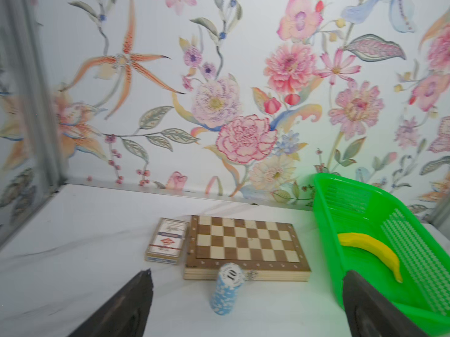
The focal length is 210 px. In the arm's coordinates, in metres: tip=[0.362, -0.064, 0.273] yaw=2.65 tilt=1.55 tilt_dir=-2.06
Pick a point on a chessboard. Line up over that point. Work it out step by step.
Chessboard: pixel (260, 245)
Where the gripper would land: below the picture
Error right in the picture ≈ 0.084 m
Error up in the picture ≈ 0.246 m
Picture right, in the arm's axes = (cos(yaw), sin(yaw)) = (cos(2.65), sin(2.65)) = (-0.882, 0.472)
Picture up, in the arm's axes = (-sin(yaw), cos(yaw)) = (-0.472, -0.882)
Move = error right × picture right + error up × picture up = 0.084 × (-0.882, 0.472) + 0.246 × (-0.472, -0.882) = (-0.190, -0.177) m
New position = tip + move = (0.362, -0.064) + (-0.190, -0.177) = (0.172, -0.241) m
Length of the move = √((-0.190)² + (-0.177)²) = 0.260 m
Lined up already (within 0.02 m)? 0.260 ≥ 0.02, so no
